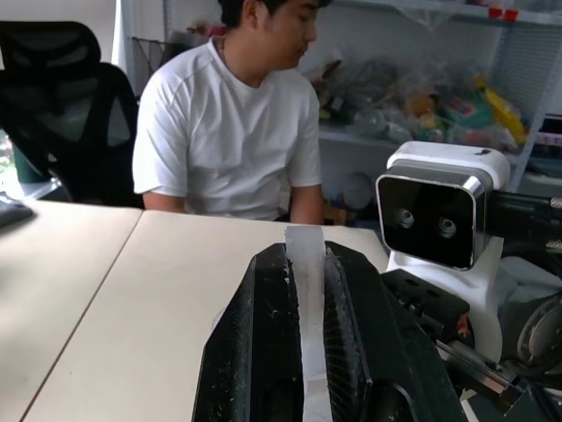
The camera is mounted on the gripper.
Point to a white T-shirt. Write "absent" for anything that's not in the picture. (227,132)
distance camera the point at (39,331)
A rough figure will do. 391 millimeters
